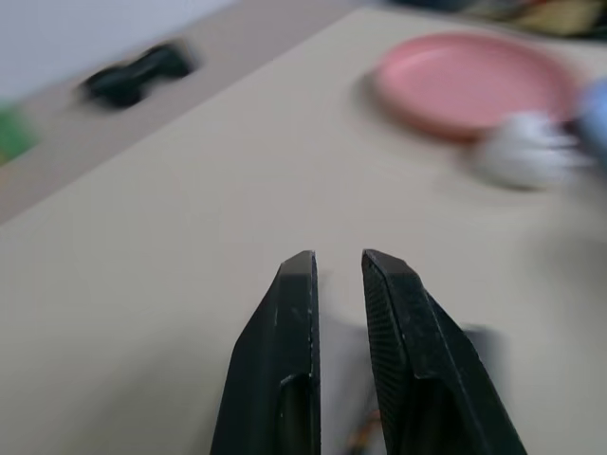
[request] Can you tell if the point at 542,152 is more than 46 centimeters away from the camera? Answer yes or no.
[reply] No
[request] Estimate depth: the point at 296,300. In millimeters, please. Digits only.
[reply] 71
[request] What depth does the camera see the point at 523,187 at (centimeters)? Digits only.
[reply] 30.0
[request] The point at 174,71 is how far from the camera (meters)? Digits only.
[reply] 0.474
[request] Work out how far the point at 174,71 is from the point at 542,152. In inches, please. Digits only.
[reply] 16.6
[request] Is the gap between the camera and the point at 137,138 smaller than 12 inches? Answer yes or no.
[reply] No
